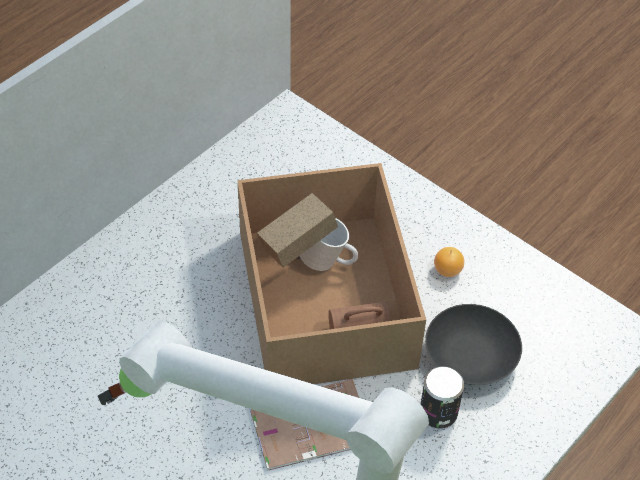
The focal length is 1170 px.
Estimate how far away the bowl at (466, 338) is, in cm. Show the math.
True size ~ 18.5 cm
Edge pixels: (434, 318), (514, 367)
Size in the image = sqrt((514 - 434)**2 + (367 - 318)**2) = 94 px
Depth = focal length * true size / size in the image = 1170 * 18.5 / 94 = 230.3 cm
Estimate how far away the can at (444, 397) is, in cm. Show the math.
True size ~ 7.0 cm
Edge pixels: (422, 394), (460, 400)
Size in the image = sqrt((460 - 422)**2 + (400 - 394)**2) = 38 px
Depth = focal length * true size / size in the image = 1170 * 7.0 / 38 = 215.5 cm
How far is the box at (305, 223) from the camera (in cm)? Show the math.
True size ~ 14.6 cm
Edge pixels: (268, 251), (327, 208)
Size in the image = sqrt((327 - 268)**2 + (251 - 208)**2) = 73 px
Depth = focal length * true size / size in the image = 1170 * 14.6 / 73 = 234.0 cm
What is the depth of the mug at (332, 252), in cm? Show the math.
True size ~ 9.5 cm
Edge pixels: (317, 269), (348, 236)
Size in the image = sqrt((348 - 317)**2 + (269 - 236)**2) = 45 px
Depth = focal length * true size / size in the image = 1170 * 9.5 / 45 = 247.0 cm
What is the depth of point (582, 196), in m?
3.691
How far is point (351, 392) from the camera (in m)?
2.266
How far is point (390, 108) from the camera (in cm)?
391.9
